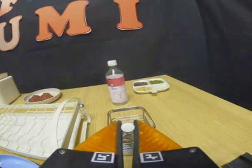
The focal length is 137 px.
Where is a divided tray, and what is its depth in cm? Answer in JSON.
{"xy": [149, 83], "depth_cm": 61.7}
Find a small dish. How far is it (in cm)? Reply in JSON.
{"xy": [42, 96], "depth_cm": 58.8}
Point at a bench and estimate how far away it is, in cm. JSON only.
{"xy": [207, 115], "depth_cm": 28.6}
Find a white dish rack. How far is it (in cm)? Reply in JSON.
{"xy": [23, 126], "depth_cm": 32.1}
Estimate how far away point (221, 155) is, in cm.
14.5
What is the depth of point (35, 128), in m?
0.316
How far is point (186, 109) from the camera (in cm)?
34.8
